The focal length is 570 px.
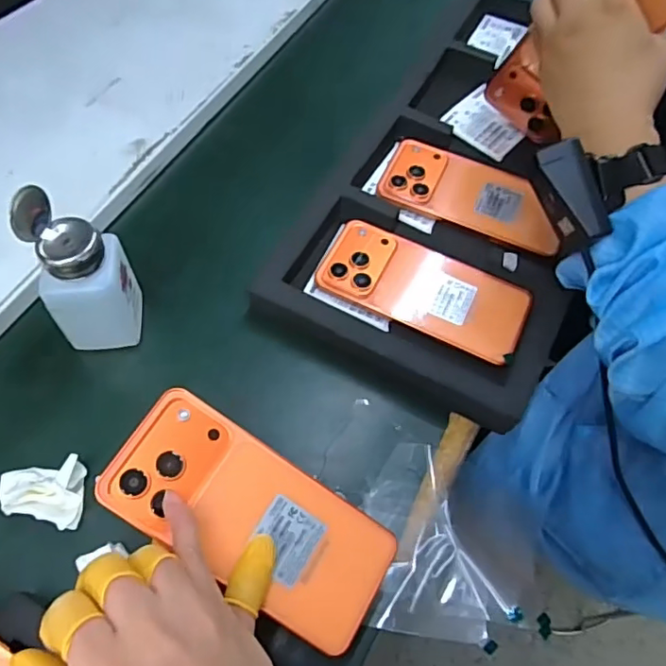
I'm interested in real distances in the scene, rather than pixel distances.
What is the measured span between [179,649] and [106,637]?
0.097ft

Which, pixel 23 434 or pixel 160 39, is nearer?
pixel 23 434

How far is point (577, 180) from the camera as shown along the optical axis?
1.269 feet

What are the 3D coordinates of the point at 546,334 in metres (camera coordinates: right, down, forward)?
(0.160, 0.002, 0.440)

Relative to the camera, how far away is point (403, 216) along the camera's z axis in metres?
0.506

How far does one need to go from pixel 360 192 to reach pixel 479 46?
0.255m

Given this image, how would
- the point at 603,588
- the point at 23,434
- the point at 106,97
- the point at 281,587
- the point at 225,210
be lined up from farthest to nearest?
1. the point at 603,588
2. the point at 106,97
3. the point at 225,210
4. the point at 23,434
5. the point at 281,587

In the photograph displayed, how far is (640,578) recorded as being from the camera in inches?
22.42

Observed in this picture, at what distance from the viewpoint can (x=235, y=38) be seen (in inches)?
23.43

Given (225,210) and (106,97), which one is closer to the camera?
(225,210)

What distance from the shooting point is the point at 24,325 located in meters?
0.419

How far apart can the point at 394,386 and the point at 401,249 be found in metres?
0.114

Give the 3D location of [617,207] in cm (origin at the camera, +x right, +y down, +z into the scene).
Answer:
(18.5, -8.1, 38.9)

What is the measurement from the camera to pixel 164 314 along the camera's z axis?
0.454m

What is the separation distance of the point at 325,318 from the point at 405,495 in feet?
0.473

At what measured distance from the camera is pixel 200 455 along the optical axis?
312mm

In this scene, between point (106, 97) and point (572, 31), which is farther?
point (106, 97)

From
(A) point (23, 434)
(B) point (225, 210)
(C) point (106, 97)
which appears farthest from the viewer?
(C) point (106, 97)

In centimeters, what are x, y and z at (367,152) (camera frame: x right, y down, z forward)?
(2.8, -15.9, 51.5)

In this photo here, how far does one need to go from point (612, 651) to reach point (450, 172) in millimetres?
933

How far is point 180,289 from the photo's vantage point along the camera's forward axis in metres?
0.463

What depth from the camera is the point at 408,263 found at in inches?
18.58

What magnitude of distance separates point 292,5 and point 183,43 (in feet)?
0.416
